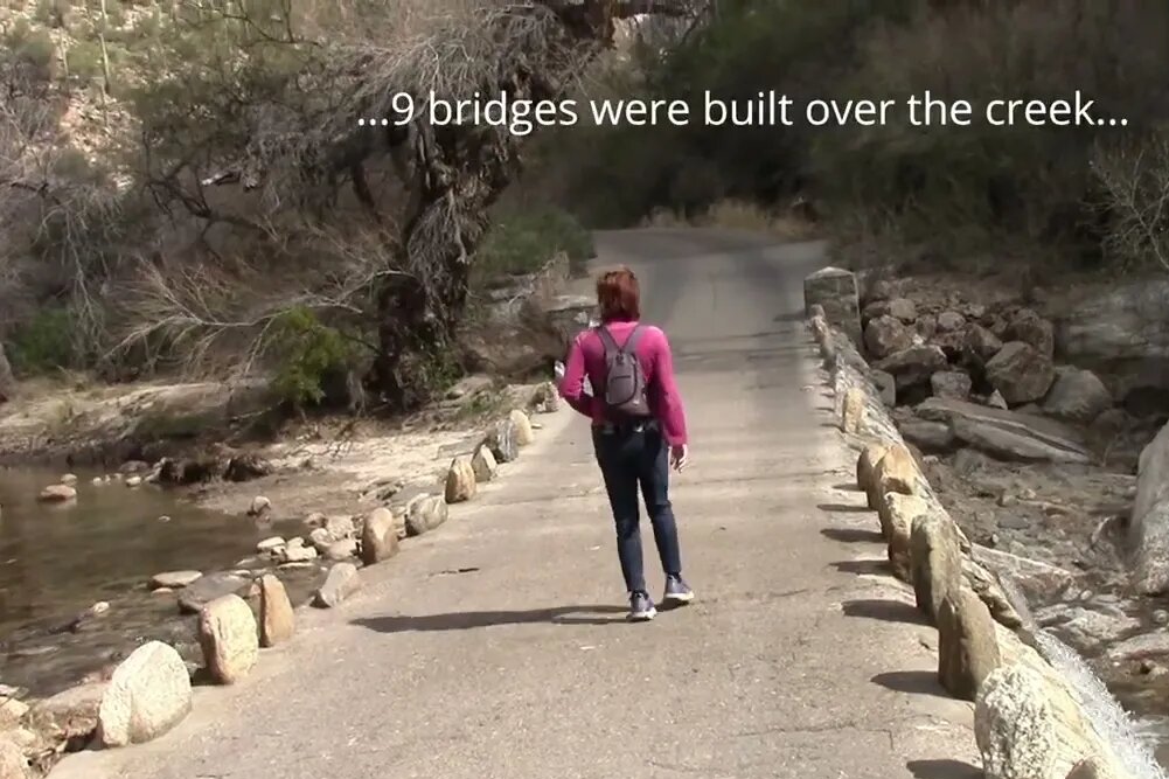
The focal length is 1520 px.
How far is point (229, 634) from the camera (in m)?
6.695
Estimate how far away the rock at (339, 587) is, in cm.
839.8
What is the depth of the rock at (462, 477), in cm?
1156.2
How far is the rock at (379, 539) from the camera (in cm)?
950.0
